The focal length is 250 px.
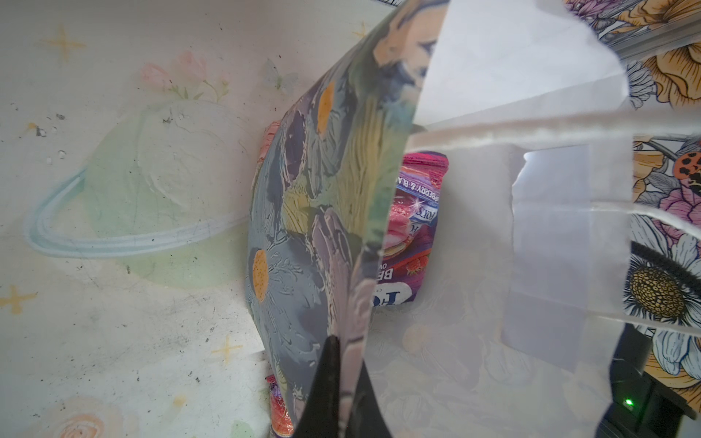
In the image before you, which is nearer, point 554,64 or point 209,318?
point 554,64

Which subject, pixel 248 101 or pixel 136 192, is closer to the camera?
pixel 136 192

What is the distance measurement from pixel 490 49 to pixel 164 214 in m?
0.297

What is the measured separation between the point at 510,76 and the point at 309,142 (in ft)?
0.326

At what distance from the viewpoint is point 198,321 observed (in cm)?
27.0

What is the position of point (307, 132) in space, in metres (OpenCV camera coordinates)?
(-0.016, -0.032, 0.103)

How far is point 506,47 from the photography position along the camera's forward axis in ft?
0.330

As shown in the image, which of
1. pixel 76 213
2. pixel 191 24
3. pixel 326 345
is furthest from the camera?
pixel 191 24

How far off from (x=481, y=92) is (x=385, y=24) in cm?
9.5

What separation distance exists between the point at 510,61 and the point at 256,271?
0.611ft

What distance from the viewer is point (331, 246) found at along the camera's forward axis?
8.5 centimetres

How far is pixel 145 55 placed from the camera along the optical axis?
0.240 m

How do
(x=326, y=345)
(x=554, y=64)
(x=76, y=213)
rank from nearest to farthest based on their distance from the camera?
(x=326, y=345), (x=554, y=64), (x=76, y=213)

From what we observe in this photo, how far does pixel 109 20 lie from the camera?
0.748 feet

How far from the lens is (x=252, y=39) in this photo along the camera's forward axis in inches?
11.06

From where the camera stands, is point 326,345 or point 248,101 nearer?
point 326,345

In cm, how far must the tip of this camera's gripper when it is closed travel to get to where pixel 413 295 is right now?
16.1

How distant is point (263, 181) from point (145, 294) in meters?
0.188

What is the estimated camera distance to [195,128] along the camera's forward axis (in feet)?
0.855

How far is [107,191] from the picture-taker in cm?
23.2

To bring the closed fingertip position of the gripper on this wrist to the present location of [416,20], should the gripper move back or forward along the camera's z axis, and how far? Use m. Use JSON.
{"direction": "back", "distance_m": 0.037}

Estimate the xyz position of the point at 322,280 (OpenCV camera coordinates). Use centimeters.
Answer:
(-1.0, 2.4, 9.7)

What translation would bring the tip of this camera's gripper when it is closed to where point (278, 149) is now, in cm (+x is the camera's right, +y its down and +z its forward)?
(-4.0, -8.6, 4.9)

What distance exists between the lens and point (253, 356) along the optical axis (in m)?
0.296

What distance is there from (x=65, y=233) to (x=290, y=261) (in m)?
0.245

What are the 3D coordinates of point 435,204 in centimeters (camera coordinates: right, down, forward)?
(8.0, -0.8, 22.1)

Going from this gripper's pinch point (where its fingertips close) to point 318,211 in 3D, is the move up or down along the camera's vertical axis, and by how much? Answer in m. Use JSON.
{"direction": "up", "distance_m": 0.052}
